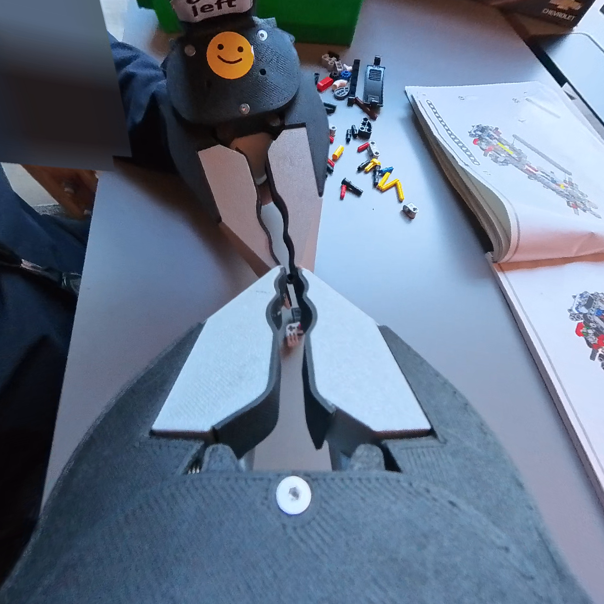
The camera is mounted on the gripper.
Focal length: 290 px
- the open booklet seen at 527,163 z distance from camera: 312mm
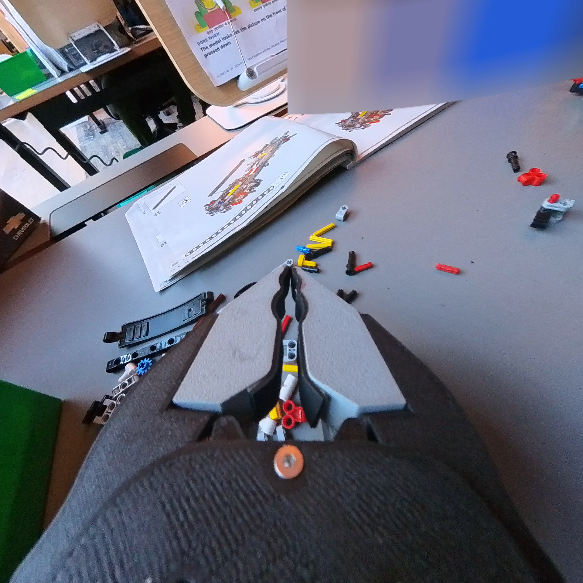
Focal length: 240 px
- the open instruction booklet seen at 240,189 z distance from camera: 294mm
